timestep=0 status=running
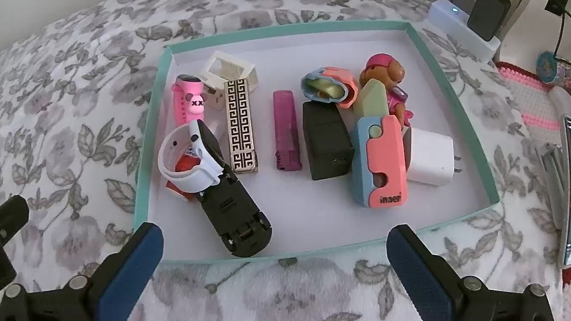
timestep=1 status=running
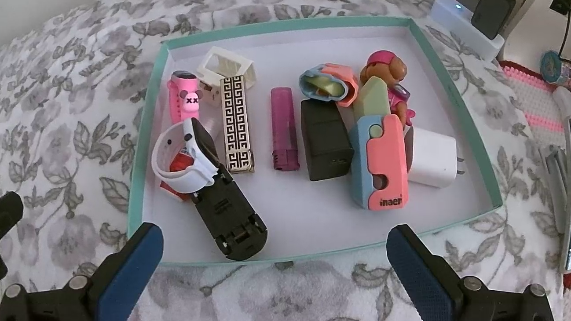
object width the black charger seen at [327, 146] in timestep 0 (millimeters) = 32
